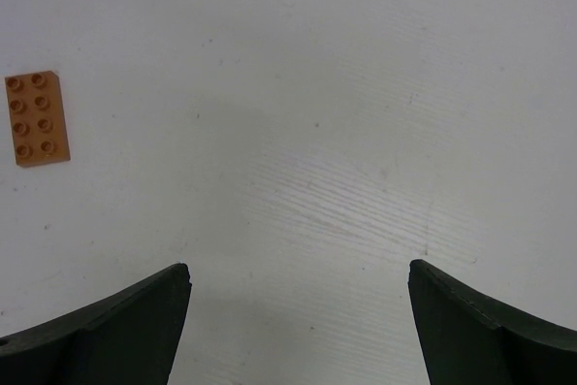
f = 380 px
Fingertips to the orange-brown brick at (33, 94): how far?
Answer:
245 mm
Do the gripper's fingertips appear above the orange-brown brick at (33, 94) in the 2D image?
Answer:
no
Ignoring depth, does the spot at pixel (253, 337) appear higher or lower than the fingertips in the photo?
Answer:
lower
